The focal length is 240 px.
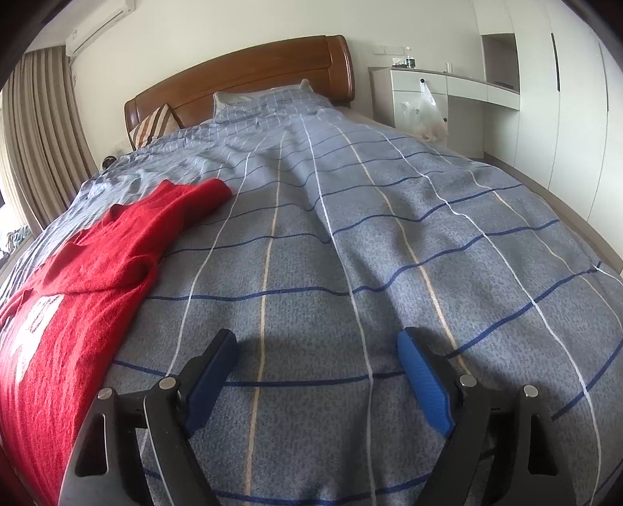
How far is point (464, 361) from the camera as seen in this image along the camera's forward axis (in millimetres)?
73

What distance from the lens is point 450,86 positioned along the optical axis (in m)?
1.114

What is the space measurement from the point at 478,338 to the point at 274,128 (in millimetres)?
756

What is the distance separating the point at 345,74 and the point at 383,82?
10.91 inches

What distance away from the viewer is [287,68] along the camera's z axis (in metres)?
1.310

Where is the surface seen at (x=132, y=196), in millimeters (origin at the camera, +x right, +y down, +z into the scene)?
(-359, -119, 383)

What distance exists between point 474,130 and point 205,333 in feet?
8.277

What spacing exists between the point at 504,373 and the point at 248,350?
107 millimetres

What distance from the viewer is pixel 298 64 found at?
1.306 metres

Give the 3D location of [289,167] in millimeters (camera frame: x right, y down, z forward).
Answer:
(-27, -107, 288)

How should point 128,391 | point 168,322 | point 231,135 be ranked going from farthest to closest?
point 231,135 > point 168,322 > point 128,391

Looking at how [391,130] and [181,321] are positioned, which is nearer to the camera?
[181,321]

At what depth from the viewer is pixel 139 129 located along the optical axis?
52.64 inches

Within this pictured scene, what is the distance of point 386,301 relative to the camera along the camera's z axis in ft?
0.358

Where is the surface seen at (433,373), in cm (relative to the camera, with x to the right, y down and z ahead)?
(4.0, 3.9, 6.5)

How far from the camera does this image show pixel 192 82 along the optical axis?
1.288 meters

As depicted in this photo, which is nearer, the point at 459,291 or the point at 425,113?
the point at 459,291

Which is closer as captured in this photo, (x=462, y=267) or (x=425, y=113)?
(x=462, y=267)

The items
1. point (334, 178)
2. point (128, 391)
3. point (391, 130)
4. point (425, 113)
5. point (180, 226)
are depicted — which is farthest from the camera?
point (425, 113)

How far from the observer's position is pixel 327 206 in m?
0.189

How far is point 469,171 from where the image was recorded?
0.187 metres

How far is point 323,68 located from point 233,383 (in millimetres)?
1842

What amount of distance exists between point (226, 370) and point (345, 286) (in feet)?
0.238
